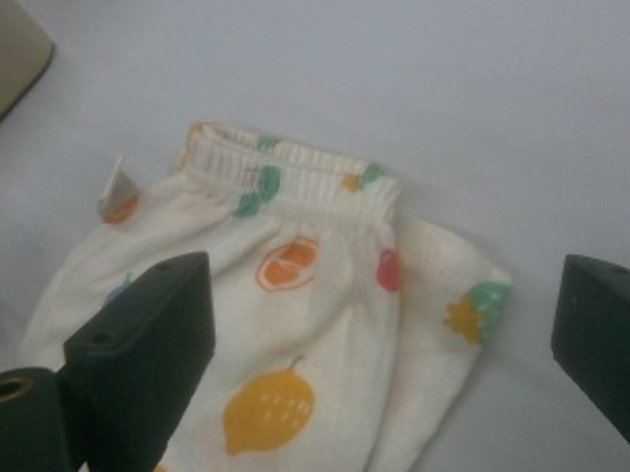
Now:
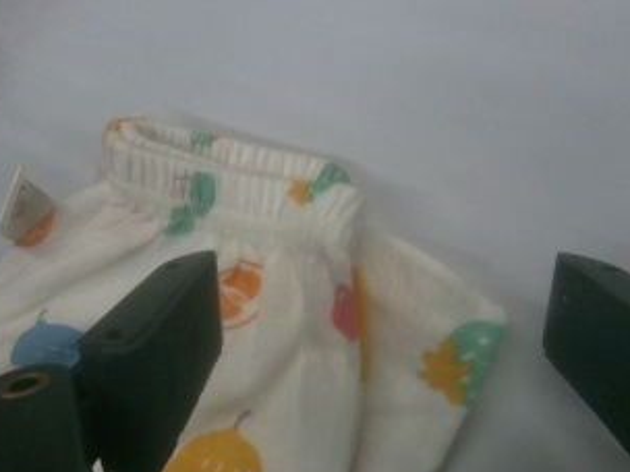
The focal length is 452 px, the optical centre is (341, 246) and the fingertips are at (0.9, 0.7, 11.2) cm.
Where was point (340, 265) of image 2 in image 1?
[386, 235]
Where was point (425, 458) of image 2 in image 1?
[447, 388]
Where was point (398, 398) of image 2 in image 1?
[426, 341]
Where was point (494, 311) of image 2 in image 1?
[503, 275]
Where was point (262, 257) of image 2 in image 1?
[317, 234]
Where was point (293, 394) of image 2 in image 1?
[340, 340]
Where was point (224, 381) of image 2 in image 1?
[283, 331]
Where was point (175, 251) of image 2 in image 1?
[239, 231]
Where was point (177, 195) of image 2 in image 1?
[246, 184]
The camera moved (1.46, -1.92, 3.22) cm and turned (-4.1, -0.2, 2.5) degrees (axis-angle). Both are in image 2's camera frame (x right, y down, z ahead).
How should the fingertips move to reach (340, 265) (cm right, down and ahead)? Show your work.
Match in image 1: (386, 235)
Lens distortion: small
Without the rotation = (386, 235) rotated by (4.1, 0.2, -2.5) degrees = (387, 201)
Parallax in y = 201 - 265 = -64 px
Pixels from centre = 201 - 246 = -45 px
Depth = (focal length * move down - pixels from centre * move ahead) / parallax = (452 * (-1.92) - (-45) * 3.22) / (-64) = (-867.84 - (-144.9)) / (-64) = -722.94 / (-64) = 11.3 cm
Right of the camera = (x - centre x) * depth / focal length = (340 - 341) * 11.3 / 452 = 0.0 cm
Down from the camera = (y - centre y) * depth / focal length = (265 - 246) * 11.3 / 452 = 0.5 cm
Offset = (right, down, depth) - fingertips = (0.0, 0.5, 11.3) - (0.9, 0.7, 11.2) = (-0.9, -0.2, 0.1) cm
Between the fingers? yes
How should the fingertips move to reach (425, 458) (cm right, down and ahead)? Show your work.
Match in image 1: (447, 388)
Lens distortion: small
Without the rotation = (447, 388) rotated by (4.1, 0.2, -2.5) degrees = (452, 349)
Parallax in y = 349 - 458 = -109 px
Pixels from centre = 349 - 246 = 103 px
Depth = (focal length * move down - pixels from centre * move ahead) / parallax = (452 * (-1.92) - 103 * 3.22) / (-109) = (-867.84 - 331.66) / (-109) = -1199.5 / (-109) = 11.0 cm
Right of the camera = (x - centre x) * depth / focal length = (425 - 341) * 11.0 / 452 = 2.0 cm
Down from the camera = (y - centre y) * depth / focal length = (458 - 246) * 11.0 / 452 = 5.2 cm
Offset = (right, down, depth) - fingertips = (2.0, 5.2, 11.0) - (0.9, 0.7, 11.2) = (1.1, 4.5, -0.2) cm
Between the fingers? no
